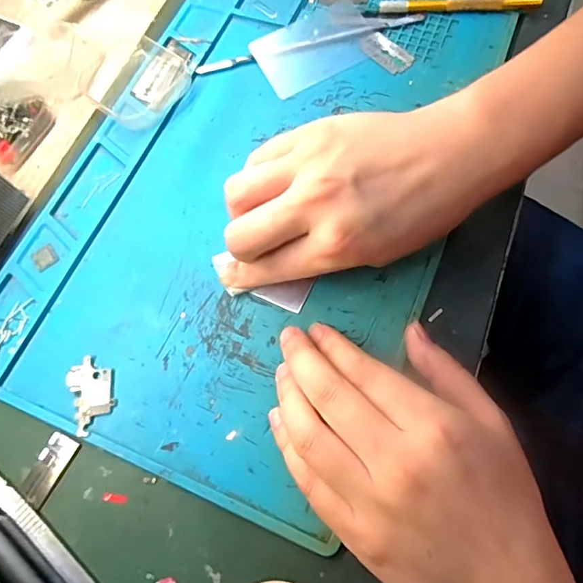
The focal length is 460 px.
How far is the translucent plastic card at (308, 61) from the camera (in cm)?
33.8
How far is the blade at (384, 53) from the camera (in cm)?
33.2
